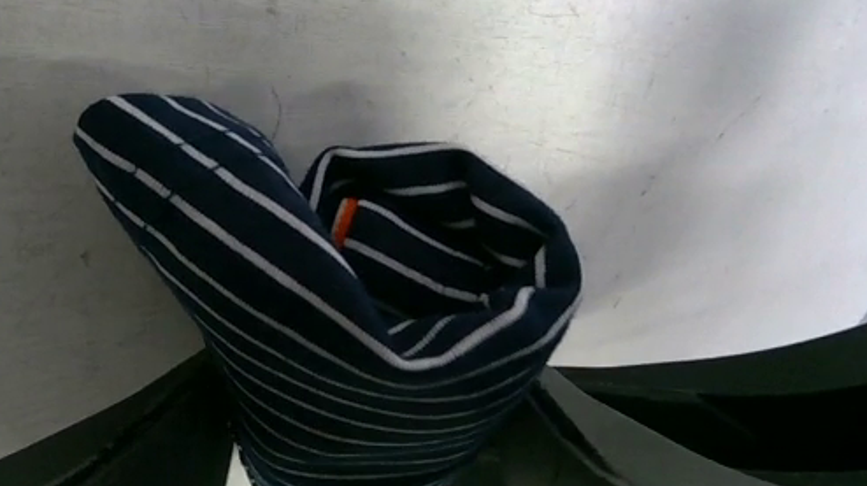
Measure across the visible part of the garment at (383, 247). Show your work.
True span ≈ 5.5 cm
Opposite edges: (206, 340), (511, 182)
Span in the image = √((511 - 206)² + (340 - 182)²) = 343 px
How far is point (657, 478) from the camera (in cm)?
7.5
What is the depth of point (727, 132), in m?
0.23
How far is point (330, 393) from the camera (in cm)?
9.8
